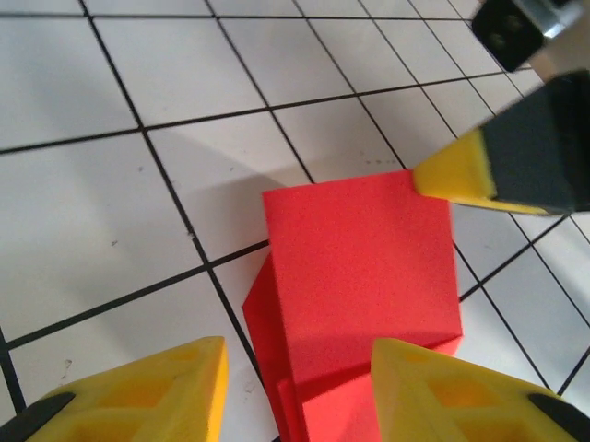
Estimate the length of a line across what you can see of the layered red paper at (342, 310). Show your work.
True size ≈ 11.7 cm
Edge pixels: (246, 320), (457, 299)
Apparent size = √((457 - 246)² + (320 - 299)²) = 212 px
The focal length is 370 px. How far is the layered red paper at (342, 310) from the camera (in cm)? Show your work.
Depth = focal length × true size / apparent size = 370 × 11.7 / 212 = 20.4 cm
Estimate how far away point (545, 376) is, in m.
0.284
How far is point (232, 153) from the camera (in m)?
0.255
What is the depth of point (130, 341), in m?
0.180
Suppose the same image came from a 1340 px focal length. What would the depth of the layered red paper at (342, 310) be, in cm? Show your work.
Depth = focal length × true size / apparent size = 1340 × 11.7 / 212 = 74.0 cm
